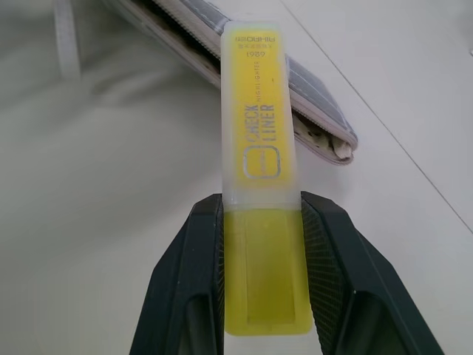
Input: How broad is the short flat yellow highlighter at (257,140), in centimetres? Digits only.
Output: 2.3
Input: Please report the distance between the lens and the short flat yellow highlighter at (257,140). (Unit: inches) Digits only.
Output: 3.8
